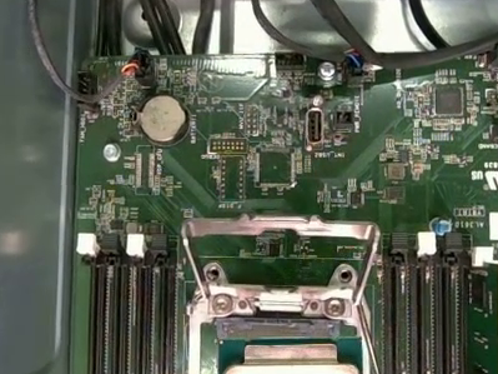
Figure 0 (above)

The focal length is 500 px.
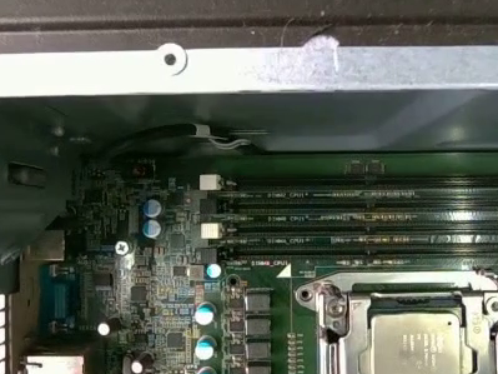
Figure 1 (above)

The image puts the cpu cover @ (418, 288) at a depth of 8.5 in.
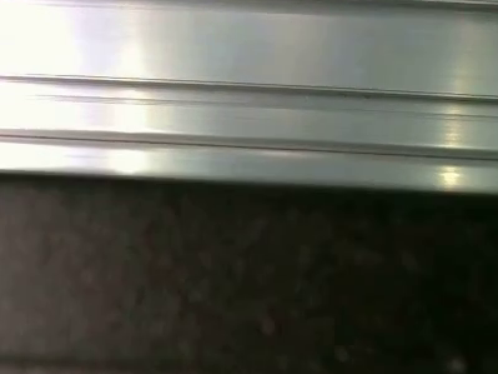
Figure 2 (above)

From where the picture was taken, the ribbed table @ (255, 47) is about 8.3 in away.
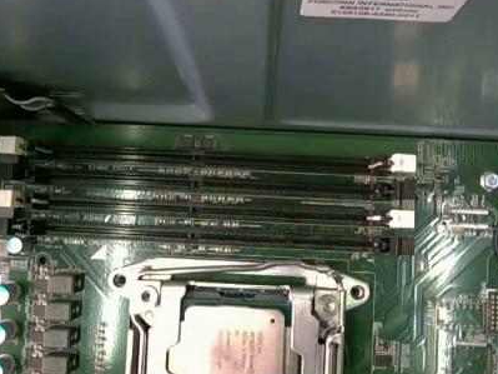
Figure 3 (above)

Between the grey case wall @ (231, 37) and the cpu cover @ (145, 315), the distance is 4.8 in.
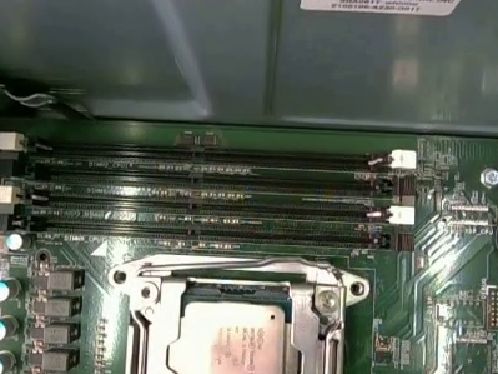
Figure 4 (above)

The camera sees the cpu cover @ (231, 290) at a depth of 7.6 in.
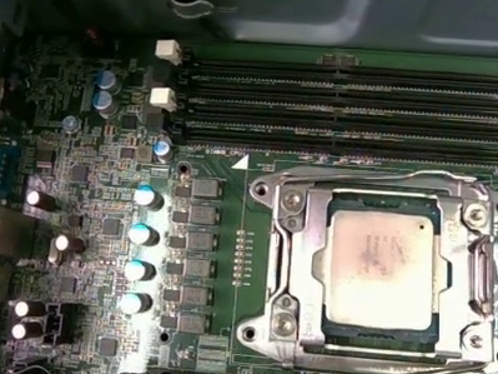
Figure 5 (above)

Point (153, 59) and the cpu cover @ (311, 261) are 4.3 in apart.
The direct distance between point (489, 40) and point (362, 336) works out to 5.0 in.
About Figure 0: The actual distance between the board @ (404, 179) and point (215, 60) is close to 3.8 in.
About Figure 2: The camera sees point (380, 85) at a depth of 8.1 in.
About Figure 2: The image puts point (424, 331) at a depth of 6.6 in.
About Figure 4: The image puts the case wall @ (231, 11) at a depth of 4.1 in.
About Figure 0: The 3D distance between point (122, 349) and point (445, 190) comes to 6.0 in.
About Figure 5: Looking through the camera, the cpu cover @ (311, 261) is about 7.2 in away.
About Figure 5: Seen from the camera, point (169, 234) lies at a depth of 7.7 in.
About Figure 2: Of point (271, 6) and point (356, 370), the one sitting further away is point (271, 6).
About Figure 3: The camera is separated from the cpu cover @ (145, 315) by 7.6 in.
